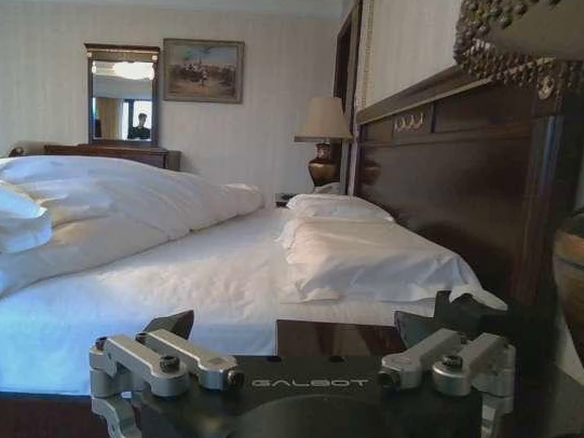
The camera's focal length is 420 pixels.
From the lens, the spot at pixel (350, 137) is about 3005 mm away.
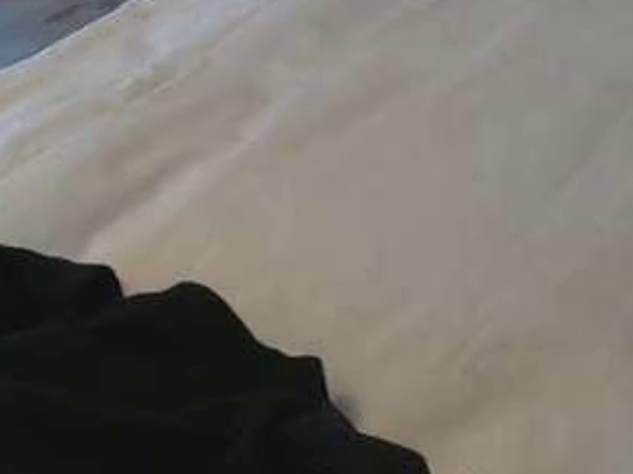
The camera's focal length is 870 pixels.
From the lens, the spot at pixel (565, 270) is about 314 mm away.
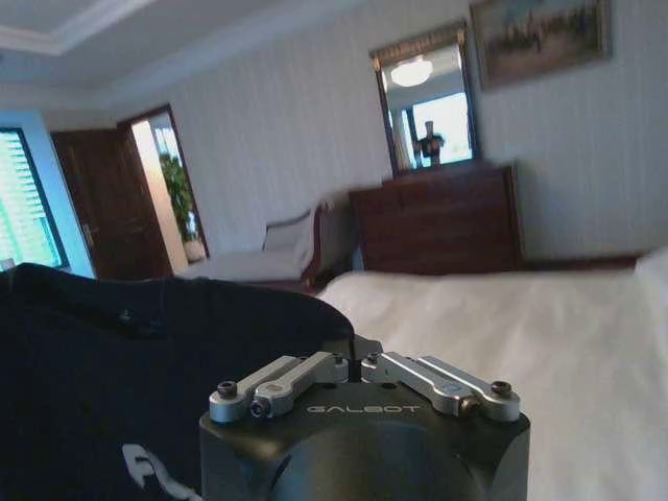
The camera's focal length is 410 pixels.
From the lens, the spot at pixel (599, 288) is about 1151 mm away.
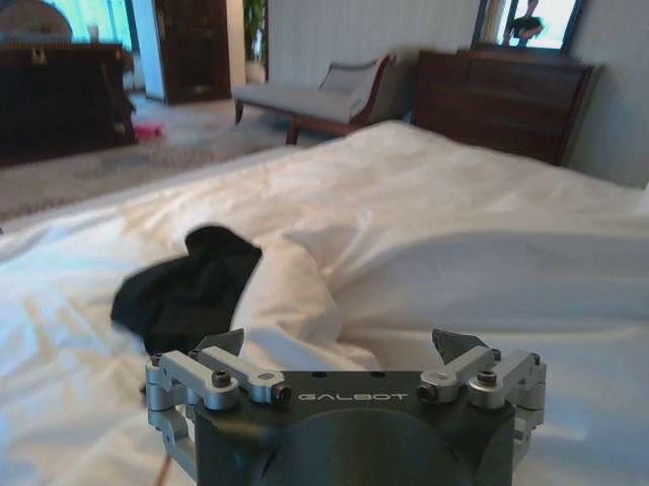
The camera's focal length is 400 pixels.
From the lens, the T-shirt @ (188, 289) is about 587 mm away.
